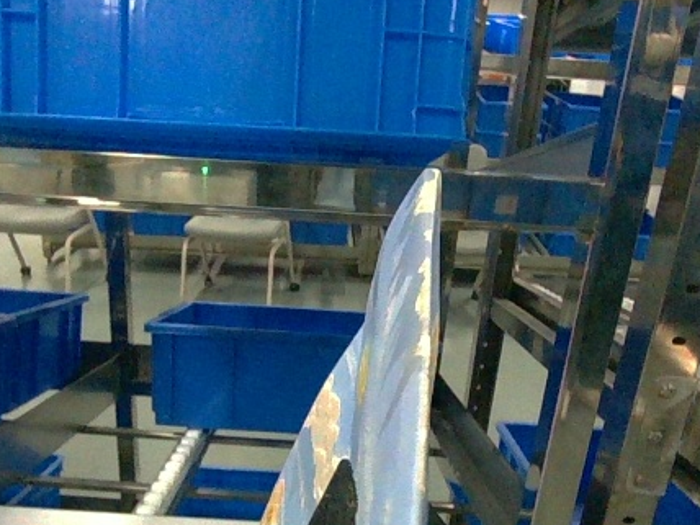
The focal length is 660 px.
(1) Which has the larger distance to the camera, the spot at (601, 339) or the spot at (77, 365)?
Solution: spot at (77, 365)
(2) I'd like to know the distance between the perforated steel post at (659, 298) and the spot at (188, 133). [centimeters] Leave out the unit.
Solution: 43.1
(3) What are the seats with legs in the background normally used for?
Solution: Sitting on
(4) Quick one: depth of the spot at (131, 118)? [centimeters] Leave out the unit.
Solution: 51.9
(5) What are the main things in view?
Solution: Plastic bins, metal racks, chairs, and a patterned object in front
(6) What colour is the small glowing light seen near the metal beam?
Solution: Green
